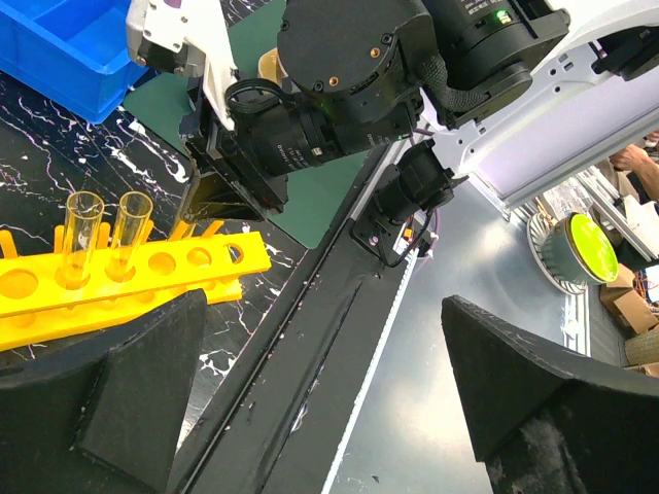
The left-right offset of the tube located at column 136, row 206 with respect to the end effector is 115 mm to the left.
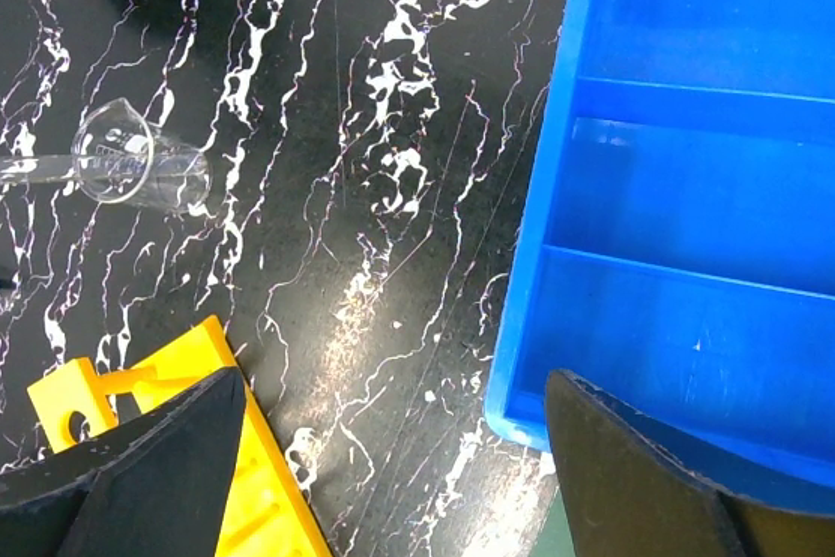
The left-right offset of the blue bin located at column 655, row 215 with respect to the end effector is 145 mm to the right.
